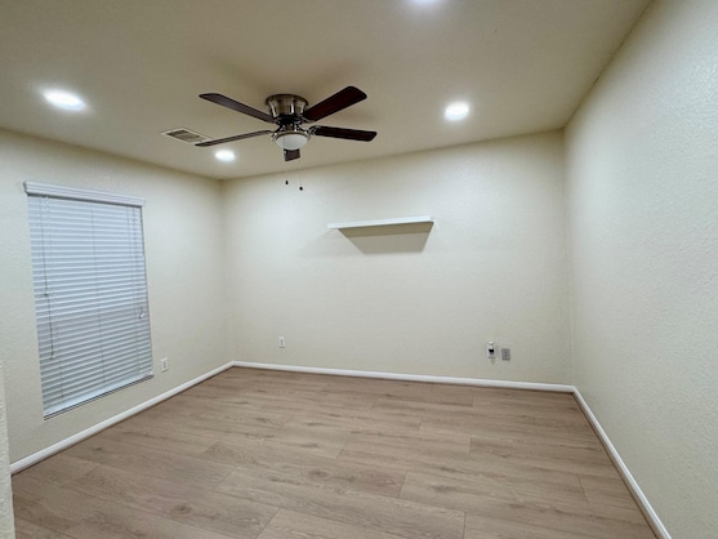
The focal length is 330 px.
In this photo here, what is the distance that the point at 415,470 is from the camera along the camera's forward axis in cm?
209

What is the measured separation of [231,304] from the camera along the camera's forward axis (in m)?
4.33

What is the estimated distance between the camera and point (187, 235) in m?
3.80

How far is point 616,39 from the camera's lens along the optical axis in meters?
1.55

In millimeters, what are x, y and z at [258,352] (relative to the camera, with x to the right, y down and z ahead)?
(-1269, 1050, 4232)

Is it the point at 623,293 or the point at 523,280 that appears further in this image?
the point at 523,280

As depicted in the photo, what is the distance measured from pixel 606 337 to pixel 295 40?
251 centimetres

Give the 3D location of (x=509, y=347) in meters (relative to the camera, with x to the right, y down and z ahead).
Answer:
(1.47, 0.75, 3.12)

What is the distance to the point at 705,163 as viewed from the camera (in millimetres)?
1087

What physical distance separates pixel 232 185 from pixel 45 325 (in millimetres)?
2340

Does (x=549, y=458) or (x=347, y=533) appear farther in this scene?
(x=549, y=458)

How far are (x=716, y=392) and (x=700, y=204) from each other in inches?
26.3

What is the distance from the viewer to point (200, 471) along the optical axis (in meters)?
2.23

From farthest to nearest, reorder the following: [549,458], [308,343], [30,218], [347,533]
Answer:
1. [308,343]
2. [30,218]
3. [549,458]
4. [347,533]

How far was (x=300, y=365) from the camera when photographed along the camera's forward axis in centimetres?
400

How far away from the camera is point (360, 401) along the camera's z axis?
3.11 meters

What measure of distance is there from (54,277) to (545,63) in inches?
148

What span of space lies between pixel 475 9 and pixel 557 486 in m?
2.50

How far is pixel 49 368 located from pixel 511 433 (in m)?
3.54

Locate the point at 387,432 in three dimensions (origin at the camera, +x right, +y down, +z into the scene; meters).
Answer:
(0.23, 1.25, 2.54)

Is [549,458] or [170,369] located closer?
[549,458]

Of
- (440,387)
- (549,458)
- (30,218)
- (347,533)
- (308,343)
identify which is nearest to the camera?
(347,533)

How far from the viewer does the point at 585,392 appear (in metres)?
2.60
